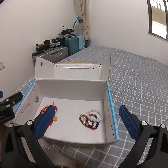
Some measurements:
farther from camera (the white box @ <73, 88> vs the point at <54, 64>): The point at <54, 64>.
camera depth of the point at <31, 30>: 663 millimeters.
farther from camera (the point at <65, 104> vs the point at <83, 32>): The point at <83, 32>.
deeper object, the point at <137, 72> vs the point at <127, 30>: The point at <127, 30>.
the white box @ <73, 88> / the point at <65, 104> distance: 96 millimeters.
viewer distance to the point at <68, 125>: 288 millimeters.
